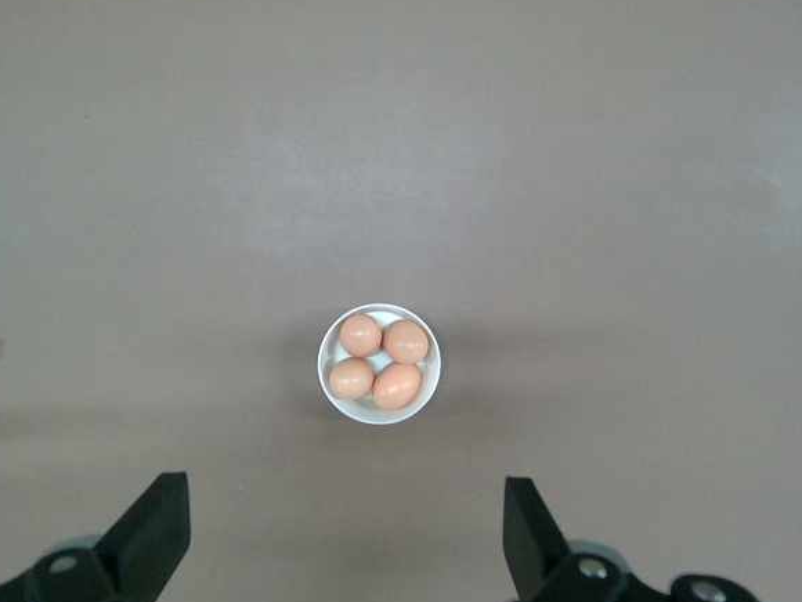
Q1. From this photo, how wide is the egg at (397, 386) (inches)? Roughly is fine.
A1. About 2 in across.

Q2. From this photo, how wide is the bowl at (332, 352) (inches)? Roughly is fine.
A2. About 5 in across.

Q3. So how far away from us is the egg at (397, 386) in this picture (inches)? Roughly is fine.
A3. I'd say 20 in.

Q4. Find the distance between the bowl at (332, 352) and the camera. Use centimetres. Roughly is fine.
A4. Looks like 54 cm.

